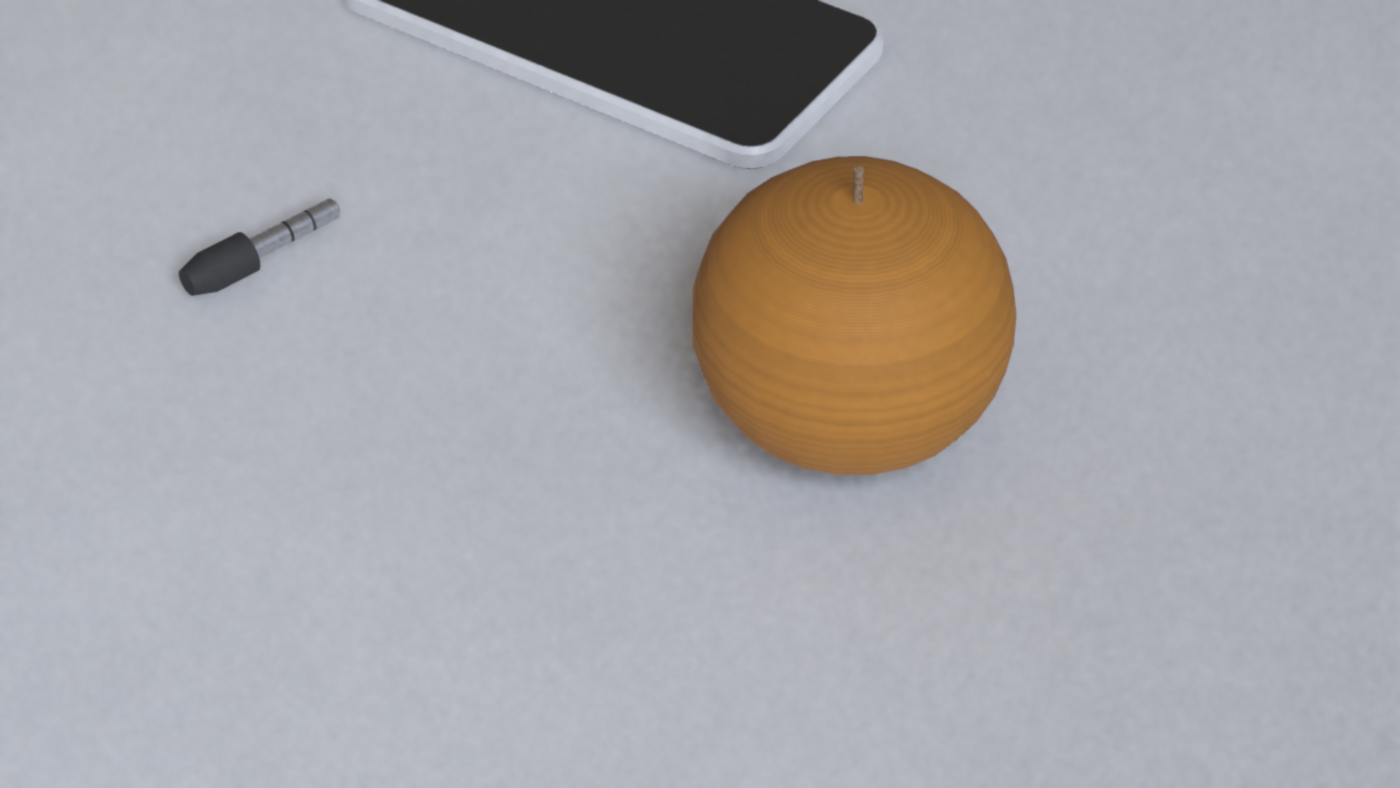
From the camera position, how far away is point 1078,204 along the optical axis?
0.87 m

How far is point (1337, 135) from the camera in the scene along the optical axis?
2.932 feet

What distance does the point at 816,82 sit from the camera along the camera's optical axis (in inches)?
35.43

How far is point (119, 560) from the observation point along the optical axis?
0.77 meters

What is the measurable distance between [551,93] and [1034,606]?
0.805 feet

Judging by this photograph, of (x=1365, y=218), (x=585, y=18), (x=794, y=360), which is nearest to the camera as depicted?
(x=794, y=360)

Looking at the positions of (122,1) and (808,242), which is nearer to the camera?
(808,242)

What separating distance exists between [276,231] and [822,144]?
0.16 m

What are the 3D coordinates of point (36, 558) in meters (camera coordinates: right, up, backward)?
(-0.169, -0.042, -0.772)

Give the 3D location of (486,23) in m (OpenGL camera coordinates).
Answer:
(-0.065, 0.113, -0.922)

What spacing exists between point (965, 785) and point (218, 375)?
0.24 m

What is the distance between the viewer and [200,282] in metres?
0.84

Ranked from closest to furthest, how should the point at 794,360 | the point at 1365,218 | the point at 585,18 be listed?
the point at 794,360, the point at 1365,218, the point at 585,18

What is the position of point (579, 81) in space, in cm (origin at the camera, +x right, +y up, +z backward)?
(-3.6, 9.3, -90.1)

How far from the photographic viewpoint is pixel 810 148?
0.89m

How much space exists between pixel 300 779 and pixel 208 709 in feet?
0.11

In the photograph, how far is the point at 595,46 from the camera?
91.3cm

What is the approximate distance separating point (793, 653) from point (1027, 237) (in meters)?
0.17

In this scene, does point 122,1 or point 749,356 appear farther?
point 122,1

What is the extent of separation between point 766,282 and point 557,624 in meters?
0.10

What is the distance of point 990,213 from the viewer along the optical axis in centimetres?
86.9

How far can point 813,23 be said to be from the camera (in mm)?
921
